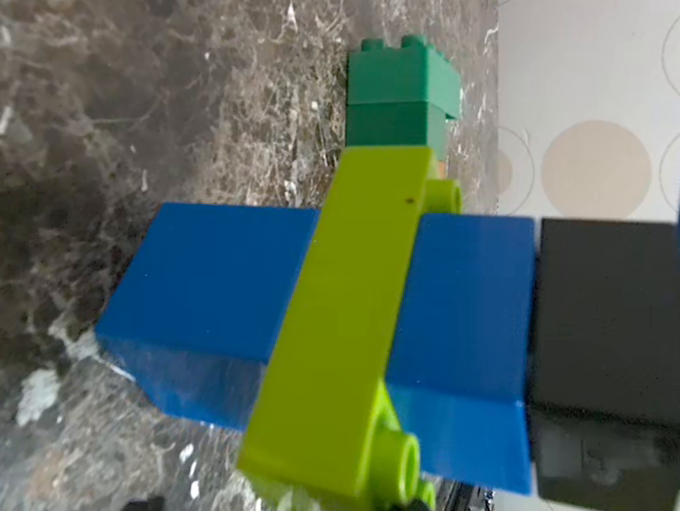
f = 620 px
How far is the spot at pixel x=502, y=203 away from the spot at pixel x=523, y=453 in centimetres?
roughly 66.5cm
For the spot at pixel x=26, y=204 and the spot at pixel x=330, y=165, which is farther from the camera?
the spot at pixel x=330, y=165
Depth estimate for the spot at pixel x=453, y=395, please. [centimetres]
roughly 9.2cm
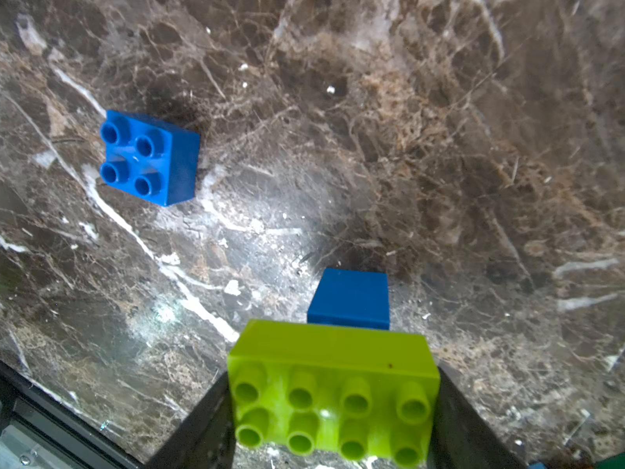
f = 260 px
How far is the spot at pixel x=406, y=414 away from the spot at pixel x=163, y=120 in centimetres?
roughly 15.5cm
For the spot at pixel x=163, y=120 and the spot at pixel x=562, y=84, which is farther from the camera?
the spot at pixel x=163, y=120
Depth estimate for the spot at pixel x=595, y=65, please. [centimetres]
roughly 8.8cm
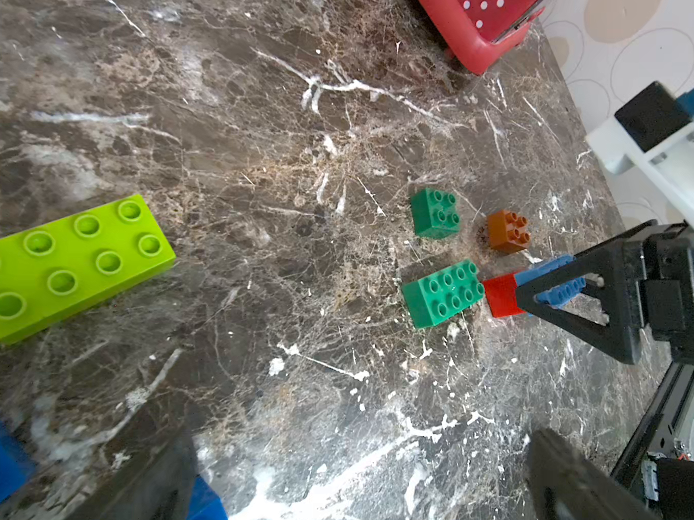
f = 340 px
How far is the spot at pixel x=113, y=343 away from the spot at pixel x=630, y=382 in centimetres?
roughly 53.4cm
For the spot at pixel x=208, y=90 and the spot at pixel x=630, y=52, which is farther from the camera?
the spot at pixel x=630, y=52
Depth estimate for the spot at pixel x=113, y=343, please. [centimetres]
roughly 15.5cm
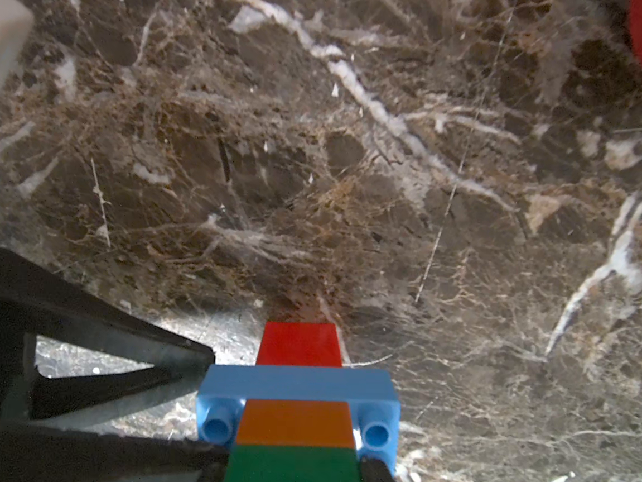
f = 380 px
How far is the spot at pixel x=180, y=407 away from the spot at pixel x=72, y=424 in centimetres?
roughly 5.6cm
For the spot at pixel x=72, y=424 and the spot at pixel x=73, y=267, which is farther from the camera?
the spot at pixel x=73, y=267
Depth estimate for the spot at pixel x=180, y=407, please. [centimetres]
roughly 17.5cm
